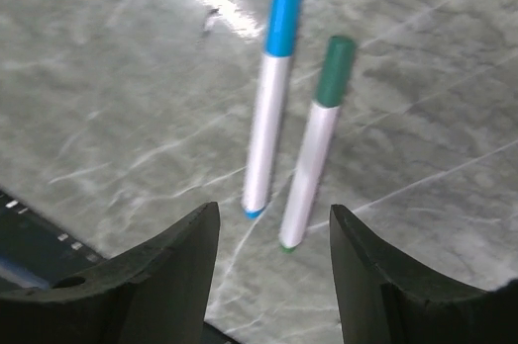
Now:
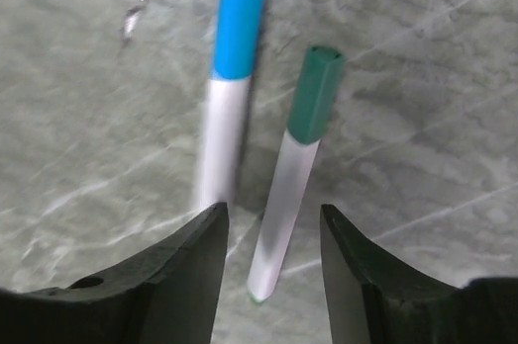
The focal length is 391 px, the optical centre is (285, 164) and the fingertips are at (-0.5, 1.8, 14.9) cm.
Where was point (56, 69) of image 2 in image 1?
[157, 53]
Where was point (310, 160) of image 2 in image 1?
[331, 123]
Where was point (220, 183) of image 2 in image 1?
[265, 143]
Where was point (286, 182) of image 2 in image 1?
[313, 144]
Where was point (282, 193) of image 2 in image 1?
[309, 154]
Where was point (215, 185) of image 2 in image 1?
[261, 145]
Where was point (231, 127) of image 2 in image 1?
[275, 96]
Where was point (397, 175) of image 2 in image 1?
[399, 140]
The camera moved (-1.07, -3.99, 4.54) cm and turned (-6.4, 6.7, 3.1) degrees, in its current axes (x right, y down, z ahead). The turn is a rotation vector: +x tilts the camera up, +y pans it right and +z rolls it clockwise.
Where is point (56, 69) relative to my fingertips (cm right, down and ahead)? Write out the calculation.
In image 1: (157, 53)
Lens distortion: small
Corrected for the turn = (157, 53) rotated by (6.4, -6.7, -3.1) degrees = (90, 6)
Disparity in y = 6 - 69 = -63 px
Pixels from centre = 6 - 164 = -158 px
Depth = (focal length * move down - pixels from centre * move ahead) / disparity = (391 * (-3.99) - (-158) * 4.54) / (-63) = (-1560.09 - (-717.32)) / (-63) = -842.77 / (-63) = 13.4 cm
Right of the camera = (x - centre x) * depth / focal length = (56 - 285) * 13.4 / 391 = -7.8 cm
Down from the camera = (y - centre y) * depth / focal length = (69 - 164) * 13.4 / 391 = -3.3 cm
From the fingertips = (right, down, depth) - fingertips = (-7.8, -3.3, 13.4) - (-0.5, 1.8, 14.9) = (-7.3, -5.1, -1.5) cm
Between the fingers? no
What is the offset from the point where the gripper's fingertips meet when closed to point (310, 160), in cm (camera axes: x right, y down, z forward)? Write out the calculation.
In image 1: (331, 123)
Lens distortion: small
Corrected for the turn = (331, 123) rotated by (6.4, -6.7, -3.1) degrees = (282, 77)
Disparity in y = 77 - 160 = -83 px
Pixels from centre = 77 - 164 = -87 px
Depth = (focal length * move down - pixels from centre * move ahead) / disparity = (391 * (-3.99) - (-87) * 4.54) / (-83) = (-1560.09 - (-394.98)) / (-83) = -1165.11 / (-83) = 14.0 cm
Right of the camera = (x - centre x) * depth / focal length = (310 - 285) * 14.0 / 391 = 0.9 cm
Down from the camera = (y - centre y) * depth / focal length = (160 - 164) * 14.0 / 391 = -0.1 cm
From the fingertips = (right, down, depth) - fingertips = (0.9, -0.1, 14.0) - (-0.5, 1.8, 14.9) = (1.4, -1.9, -0.9) cm
Between the fingers? no
